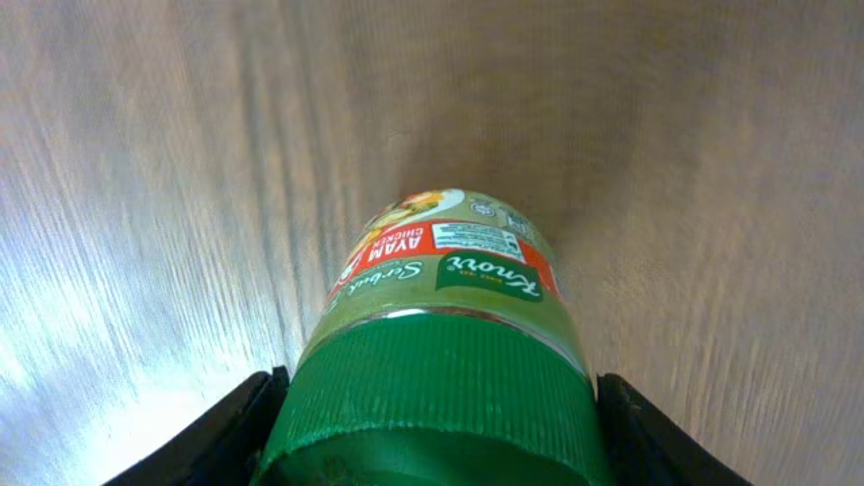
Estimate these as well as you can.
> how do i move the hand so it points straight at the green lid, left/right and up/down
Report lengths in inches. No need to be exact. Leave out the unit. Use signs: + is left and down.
(0, -1)
